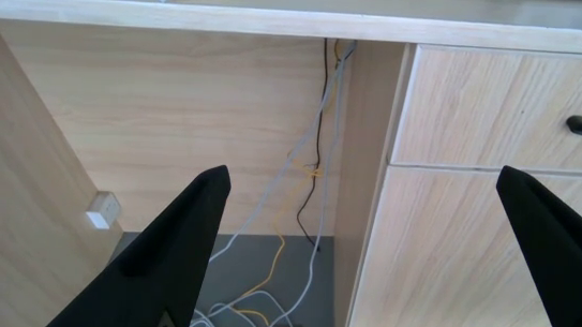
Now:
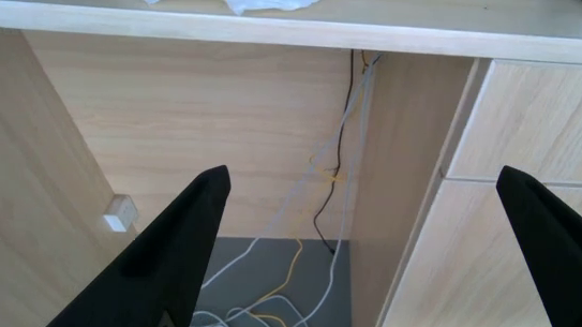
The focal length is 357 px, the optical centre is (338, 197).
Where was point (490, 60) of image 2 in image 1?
[415, 45]
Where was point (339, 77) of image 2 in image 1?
[313, 73]
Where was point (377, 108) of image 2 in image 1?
[349, 103]
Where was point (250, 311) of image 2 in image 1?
[232, 306]
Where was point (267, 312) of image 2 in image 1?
[249, 307]
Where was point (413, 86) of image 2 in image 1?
[370, 77]
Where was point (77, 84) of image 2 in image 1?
[55, 80]
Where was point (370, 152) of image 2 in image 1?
[345, 147]
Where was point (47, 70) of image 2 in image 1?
[24, 66]
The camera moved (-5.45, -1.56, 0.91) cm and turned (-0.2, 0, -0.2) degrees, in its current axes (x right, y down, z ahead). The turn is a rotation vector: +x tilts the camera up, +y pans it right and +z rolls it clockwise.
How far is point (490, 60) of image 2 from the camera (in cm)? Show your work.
In image 1: (415, 45)
Lens distortion: small
With the camera's turn undone = (415, 45) rotated by (0.2, 0, 0.2) degrees = (416, 44)
Shift in x = 416 − 490 = -74 px
Pixels from centre = 416 − 338 = 78 px
Depth = (focal length × move right − pixels from centre × move ahead) ÷ shift = (357 × (-5.45) − 78 × 0.91) ÷ (-74) = (-1945.65 − 70.98) ÷ (-74) = -2016.63 ÷ (-74) = 27.3 cm
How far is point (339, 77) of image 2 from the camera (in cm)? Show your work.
In image 1: (313, 73)
Lens distortion: small
With the camera's turn undone = (313, 73) rotated by (0.2, 0, 0.2) degrees = (313, 72)
Shift in x = 313 − 339 = -26 px
Pixels from centre = 313 − 338 = -25 px
Depth = (focal length × move right − pixels from centre × move ahead) ÷ shift = (357 × (-5.45) − (-25) × 0.91) ÷ (-26) = (-1945.65 − (-22.75)) ÷ (-26) = -1922.9 ÷ (-26) = 74.0 cm
